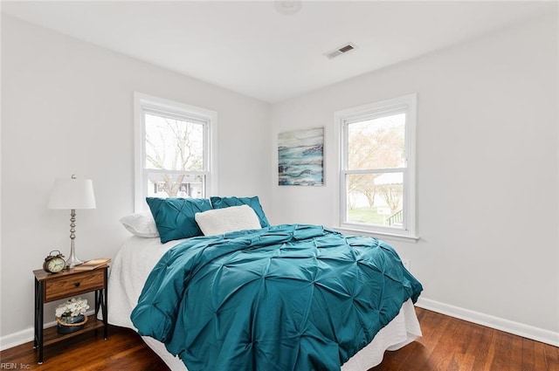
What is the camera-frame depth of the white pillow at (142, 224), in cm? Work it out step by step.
Edges: (120, 222), (155, 222)
Physical size across the line of sight ≈ 29.9 cm
Size in pixels = 155 - 120 = 35 px
Focal length ≈ 290 px
Distance = focal length * physical size / size in pixels = 290 * 29.9 / 35 = 247.7 cm
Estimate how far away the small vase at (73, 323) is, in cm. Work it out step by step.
Edges: (57, 324), (87, 320)
Physical size across the line of sight ≈ 22.8 cm
Size in pixels = sqrt((87 - 57)^2 + (324 - 320)^2) = 30 px
Distance = focal length * physical size / size in pixels = 290 * 22.8 / 30 = 220.4 cm
